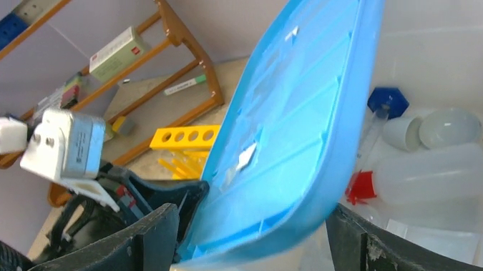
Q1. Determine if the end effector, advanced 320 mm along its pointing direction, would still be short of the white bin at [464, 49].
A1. No.

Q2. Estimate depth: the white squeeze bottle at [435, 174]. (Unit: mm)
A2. 339

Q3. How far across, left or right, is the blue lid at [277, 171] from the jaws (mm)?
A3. right by 16

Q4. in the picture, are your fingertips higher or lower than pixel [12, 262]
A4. Higher.

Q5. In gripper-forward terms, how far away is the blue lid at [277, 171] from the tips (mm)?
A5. 41

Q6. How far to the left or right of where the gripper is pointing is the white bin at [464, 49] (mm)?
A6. right by 218

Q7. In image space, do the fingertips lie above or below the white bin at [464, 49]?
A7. Below.

